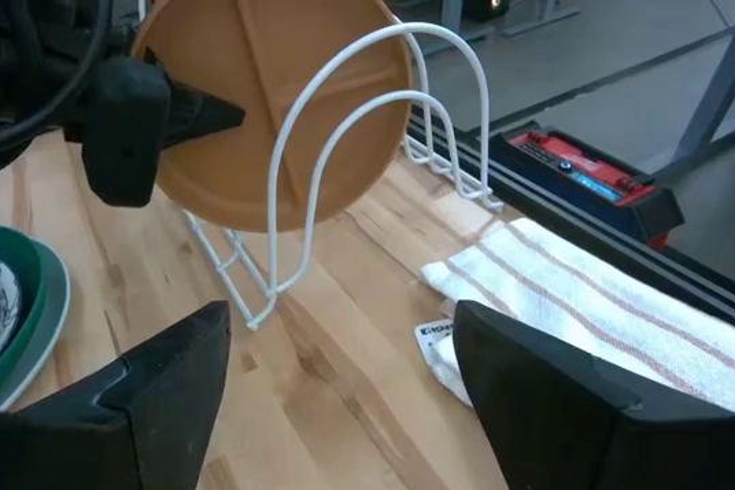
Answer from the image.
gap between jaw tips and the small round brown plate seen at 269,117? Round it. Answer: 22 cm
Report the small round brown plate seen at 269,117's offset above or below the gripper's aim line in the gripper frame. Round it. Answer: 3 cm up
